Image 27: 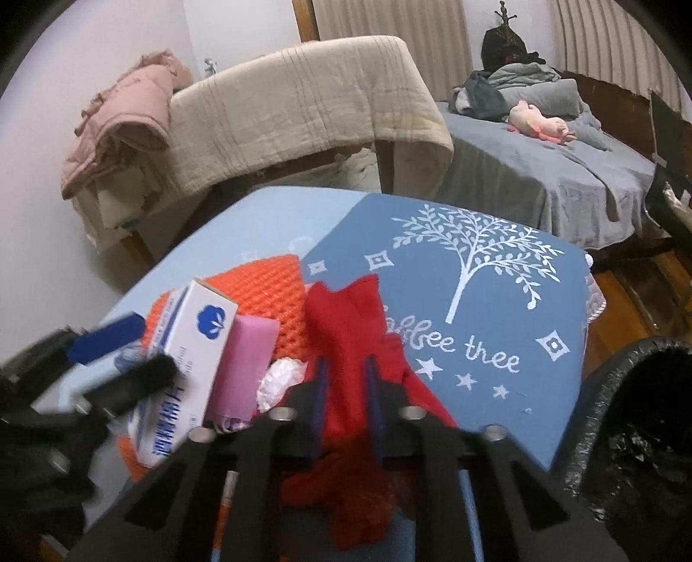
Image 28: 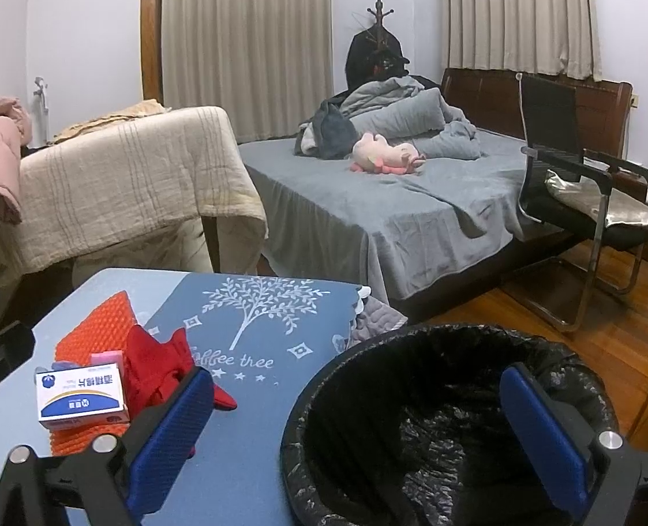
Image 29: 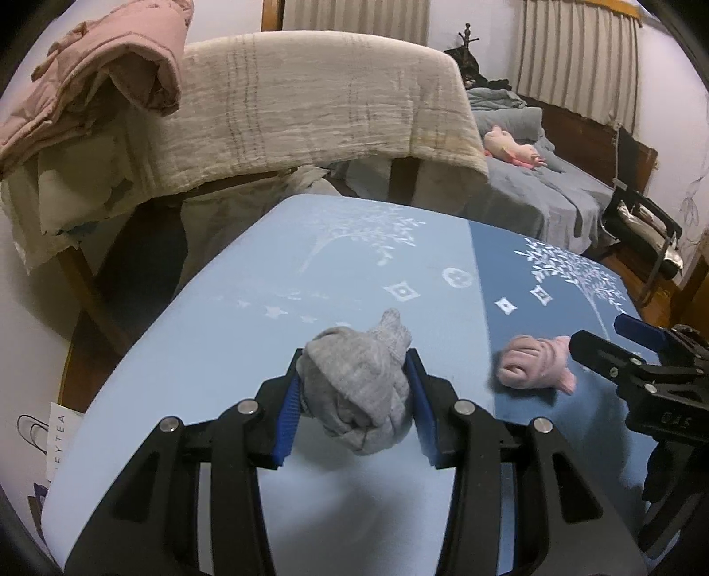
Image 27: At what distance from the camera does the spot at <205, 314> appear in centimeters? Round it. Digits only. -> 12
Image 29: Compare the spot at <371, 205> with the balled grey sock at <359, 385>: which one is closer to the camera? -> balled grey sock at <359, 385>
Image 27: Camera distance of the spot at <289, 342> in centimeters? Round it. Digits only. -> 17
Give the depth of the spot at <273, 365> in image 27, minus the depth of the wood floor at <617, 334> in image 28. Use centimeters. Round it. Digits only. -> -86
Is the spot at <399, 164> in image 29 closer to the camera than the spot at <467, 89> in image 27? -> Yes.
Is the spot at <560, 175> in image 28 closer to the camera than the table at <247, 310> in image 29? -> No.
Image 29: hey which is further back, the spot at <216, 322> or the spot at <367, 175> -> spot at <367, 175>
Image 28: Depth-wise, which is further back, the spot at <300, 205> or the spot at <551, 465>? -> spot at <300, 205>
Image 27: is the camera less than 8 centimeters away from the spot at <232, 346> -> No.
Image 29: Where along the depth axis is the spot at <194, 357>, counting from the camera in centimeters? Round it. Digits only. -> 18
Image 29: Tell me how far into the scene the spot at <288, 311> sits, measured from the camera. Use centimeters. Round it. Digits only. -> 22
